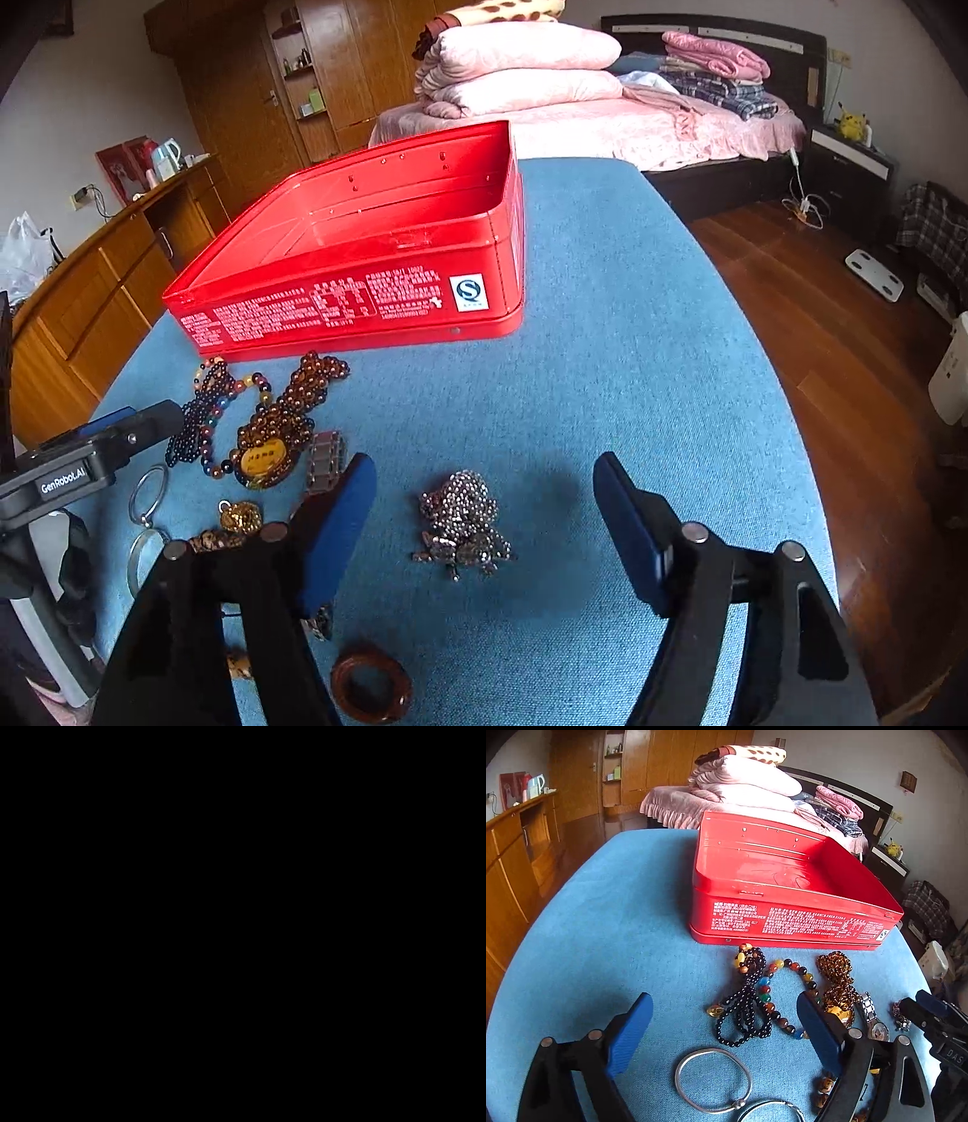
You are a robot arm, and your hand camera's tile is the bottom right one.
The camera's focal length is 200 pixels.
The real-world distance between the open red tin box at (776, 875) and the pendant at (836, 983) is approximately 19.2 centimeters.
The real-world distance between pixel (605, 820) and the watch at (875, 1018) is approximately 341.0 centimeters.
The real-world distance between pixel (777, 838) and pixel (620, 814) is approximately 324.7 centimeters.
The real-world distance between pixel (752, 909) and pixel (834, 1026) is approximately 10.3 centimeters.
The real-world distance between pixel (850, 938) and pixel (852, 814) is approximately 173.9 centimeters.
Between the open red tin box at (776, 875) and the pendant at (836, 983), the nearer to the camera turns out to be the pendant.
